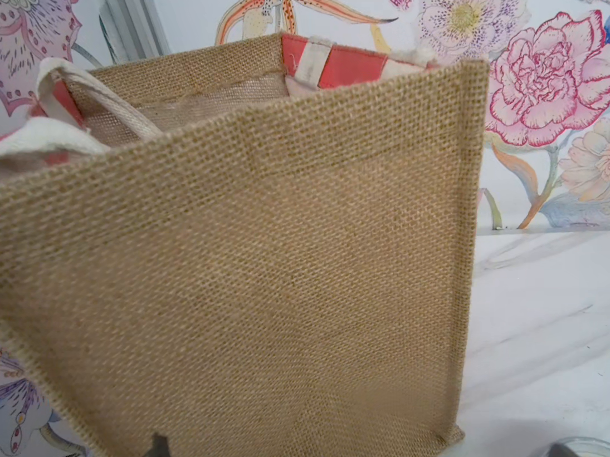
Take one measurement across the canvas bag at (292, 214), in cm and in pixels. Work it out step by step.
Actual span: about 18.2 cm
Edge pixels: (62, 415), (470, 60)
Span in the image = sqrt((470 - 62)^2 + (415 - 60)^2) = 541 px
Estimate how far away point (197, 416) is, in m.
0.168
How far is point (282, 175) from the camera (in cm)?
14.2
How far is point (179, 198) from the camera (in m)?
0.125
